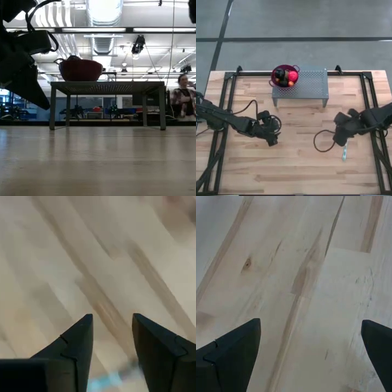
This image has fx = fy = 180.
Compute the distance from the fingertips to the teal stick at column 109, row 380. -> The teal stick at column 109, row 380 sits 16.3 cm from the gripper's fingertips.
